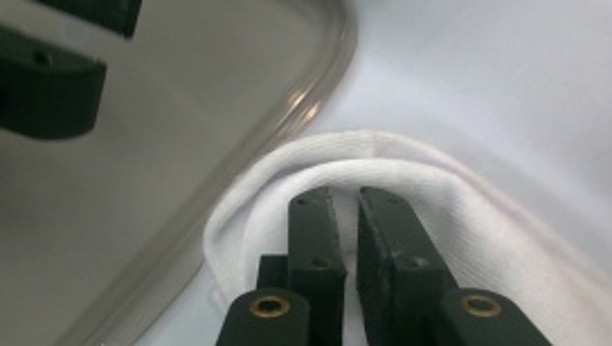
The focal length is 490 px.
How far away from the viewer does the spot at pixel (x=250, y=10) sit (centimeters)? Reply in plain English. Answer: 18.6 centimeters from the camera.
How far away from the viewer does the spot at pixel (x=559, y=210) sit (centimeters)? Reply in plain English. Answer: 12.8 centimeters from the camera.
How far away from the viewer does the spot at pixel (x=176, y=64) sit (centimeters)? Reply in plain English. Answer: 18.5 centimeters from the camera.
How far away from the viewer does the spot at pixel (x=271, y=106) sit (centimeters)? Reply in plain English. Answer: 16.6 centimeters from the camera.
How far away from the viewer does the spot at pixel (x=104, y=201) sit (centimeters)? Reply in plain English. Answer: 16.8 centimeters from the camera.
